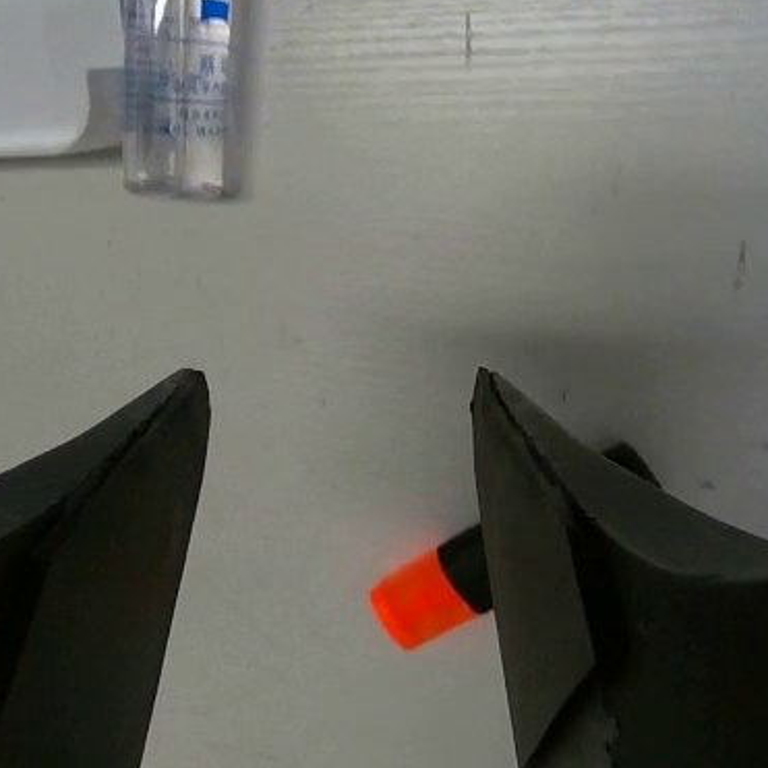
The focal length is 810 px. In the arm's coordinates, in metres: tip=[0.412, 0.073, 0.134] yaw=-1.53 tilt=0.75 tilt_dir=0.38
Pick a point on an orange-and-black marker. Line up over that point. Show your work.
Orange-and-black marker: at (439, 591)
Where the gripper would land: (464, 288)
Error right in the image: about -0.004 m
Error up in the image: about -0.101 m
Image right, in the arm's axes = (cos(yaw), sin(yaw)) = (cos(-1.53), sin(-1.53)) = (0.041, -0.999)
Image up, in the arm's axes = (-sin(yaw), cos(yaw)) = (0.999, 0.041)
Move = error right * image right + error up * image up = -0.004 * (0.041, -0.999) + (-0.101) * (0.999, 0.041) = (-0.101, 0.000) m
Goal = tip + move = (0.412, 0.073) + (-0.101, 0.000) = (0.311, 0.073) m
Distance to move = sqrt((-0.101)^2 + 0.000^2) = 0.101 m
Lined up before the move (within 0.02 m)? 0.101 >= 0.02, so no
